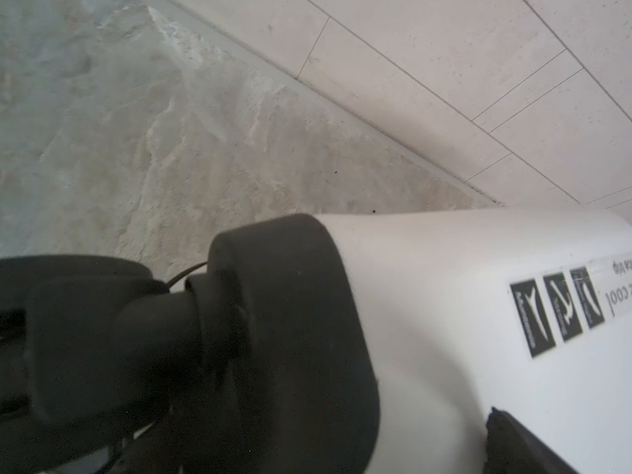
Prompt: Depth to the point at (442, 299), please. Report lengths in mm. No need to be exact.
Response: 98

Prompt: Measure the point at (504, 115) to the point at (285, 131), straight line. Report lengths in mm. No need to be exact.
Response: 320

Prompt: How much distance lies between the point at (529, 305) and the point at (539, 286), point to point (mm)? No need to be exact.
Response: 13

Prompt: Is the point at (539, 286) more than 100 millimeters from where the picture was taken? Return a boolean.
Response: true

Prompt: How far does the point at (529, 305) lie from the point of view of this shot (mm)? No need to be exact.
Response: 119

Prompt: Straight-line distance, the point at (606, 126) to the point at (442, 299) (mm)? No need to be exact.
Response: 507

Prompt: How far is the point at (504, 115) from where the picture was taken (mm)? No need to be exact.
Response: 441

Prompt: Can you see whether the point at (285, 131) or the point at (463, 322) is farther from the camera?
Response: point at (285, 131)

